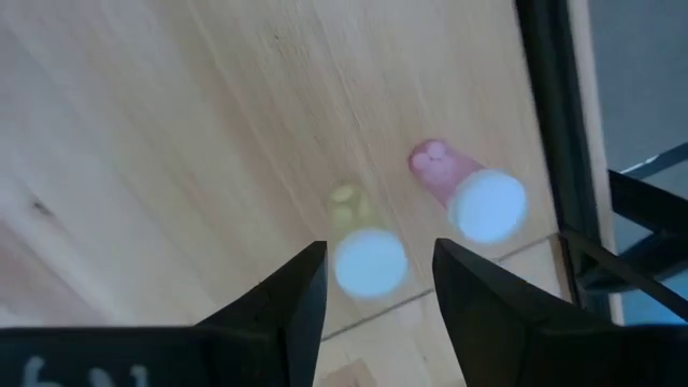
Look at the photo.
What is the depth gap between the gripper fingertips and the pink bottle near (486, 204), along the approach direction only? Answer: 0.016 meters.
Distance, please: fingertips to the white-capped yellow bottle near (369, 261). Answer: 0.015 meters.
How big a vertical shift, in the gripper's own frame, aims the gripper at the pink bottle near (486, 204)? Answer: 0.011 meters up.
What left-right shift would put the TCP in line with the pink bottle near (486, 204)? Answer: 0.038 meters to the right.
